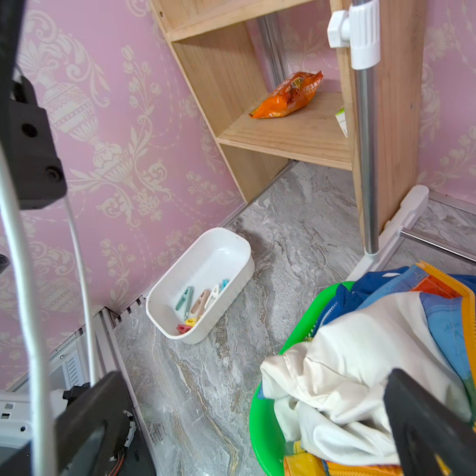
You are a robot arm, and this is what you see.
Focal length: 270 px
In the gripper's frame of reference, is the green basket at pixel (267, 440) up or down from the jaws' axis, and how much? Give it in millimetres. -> 280 millimeters down
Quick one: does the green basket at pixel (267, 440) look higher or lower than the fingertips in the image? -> lower
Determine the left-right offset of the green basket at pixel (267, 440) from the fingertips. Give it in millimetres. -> 19 millimeters to the right
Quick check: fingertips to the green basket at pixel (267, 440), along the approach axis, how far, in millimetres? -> roughly 130 millimeters
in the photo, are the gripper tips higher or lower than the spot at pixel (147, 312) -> lower
